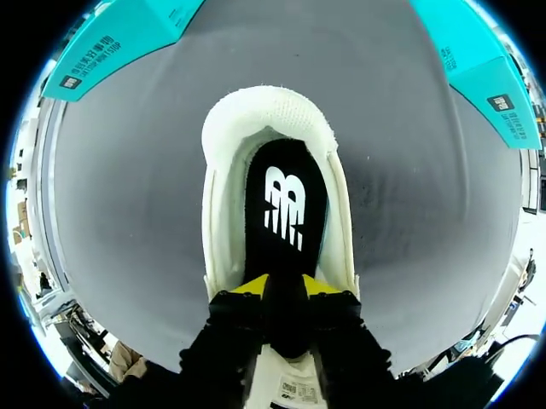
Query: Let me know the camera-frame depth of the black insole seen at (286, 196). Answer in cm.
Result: 11.5 cm, roughly.
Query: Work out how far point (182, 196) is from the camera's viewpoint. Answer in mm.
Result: It's about 163 mm away.
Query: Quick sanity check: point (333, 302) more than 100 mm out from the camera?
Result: No.
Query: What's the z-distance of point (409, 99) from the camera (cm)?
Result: It's about 14.6 cm away.
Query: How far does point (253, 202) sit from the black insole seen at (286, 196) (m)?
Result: Approximately 0.022 m.
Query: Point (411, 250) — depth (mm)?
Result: 179 mm or so.
